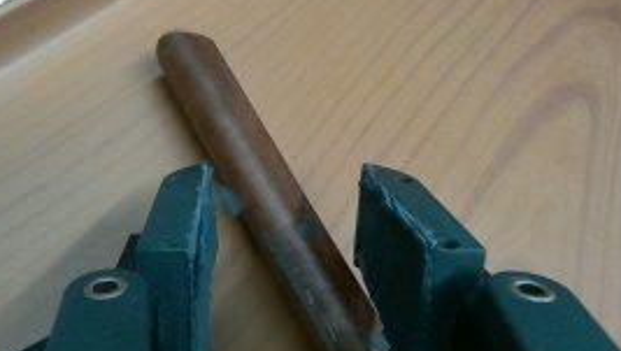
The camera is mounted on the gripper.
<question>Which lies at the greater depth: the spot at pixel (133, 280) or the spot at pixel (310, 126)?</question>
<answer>The spot at pixel (310, 126).</answer>
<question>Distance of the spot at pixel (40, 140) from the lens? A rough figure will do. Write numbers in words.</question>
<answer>Eleven centimetres.</answer>
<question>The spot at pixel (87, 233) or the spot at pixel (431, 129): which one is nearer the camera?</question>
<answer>The spot at pixel (87, 233).</answer>
